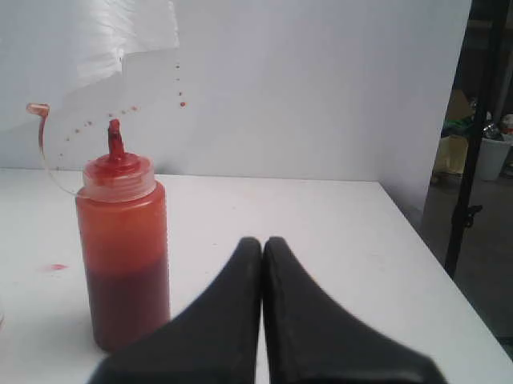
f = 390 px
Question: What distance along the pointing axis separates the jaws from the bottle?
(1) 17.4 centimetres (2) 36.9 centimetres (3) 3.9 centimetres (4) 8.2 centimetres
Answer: (1) 17.4 centimetres

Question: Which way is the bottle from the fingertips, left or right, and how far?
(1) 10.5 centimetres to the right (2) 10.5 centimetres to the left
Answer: (2) 10.5 centimetres to the left

